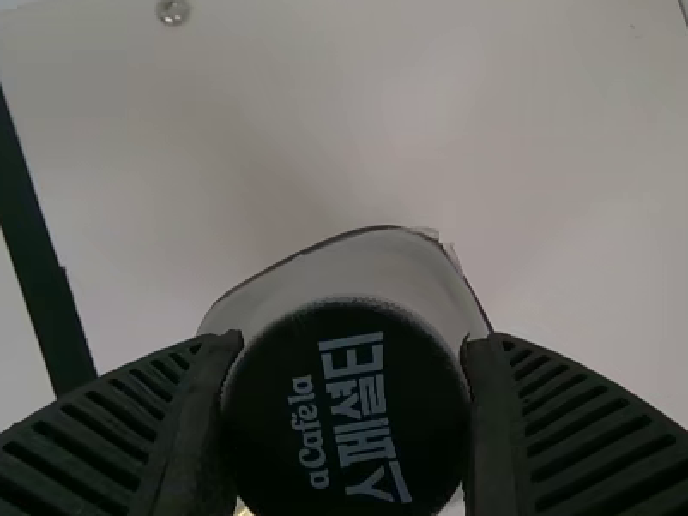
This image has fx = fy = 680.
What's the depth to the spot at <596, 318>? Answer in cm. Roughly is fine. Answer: 29
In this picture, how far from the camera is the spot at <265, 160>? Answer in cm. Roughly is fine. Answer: 30
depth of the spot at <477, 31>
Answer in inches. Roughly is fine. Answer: 12
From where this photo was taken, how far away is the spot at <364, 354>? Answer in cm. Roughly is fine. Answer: 10
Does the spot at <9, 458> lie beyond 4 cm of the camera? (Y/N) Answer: Y
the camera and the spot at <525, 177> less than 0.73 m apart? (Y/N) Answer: Y
